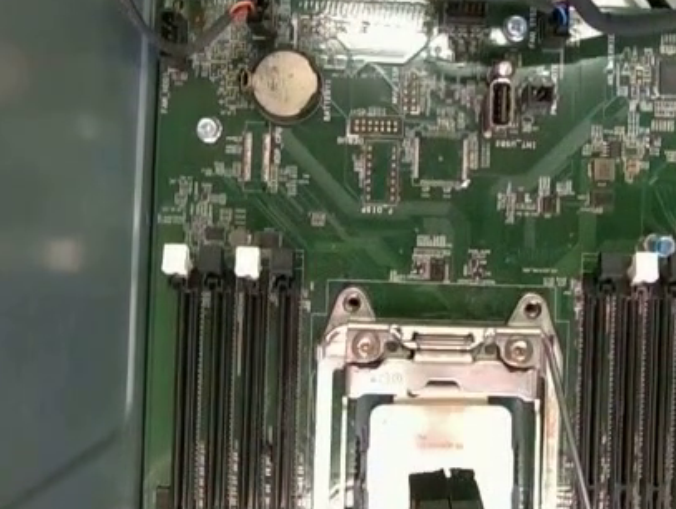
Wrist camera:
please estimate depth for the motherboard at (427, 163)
Approximately 8.0 in.
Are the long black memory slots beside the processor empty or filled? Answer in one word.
Empty
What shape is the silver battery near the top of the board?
It is round and flat, like a coin.
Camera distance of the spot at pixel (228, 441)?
Approximately 8.1 in.
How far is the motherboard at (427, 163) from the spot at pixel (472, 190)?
Approximately 0.6 in.
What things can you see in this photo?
Circuit board, coin battery, processor in a metal frame, memory slots, cables, black gripper tips
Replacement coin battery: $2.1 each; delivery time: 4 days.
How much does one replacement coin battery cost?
$2.1 each
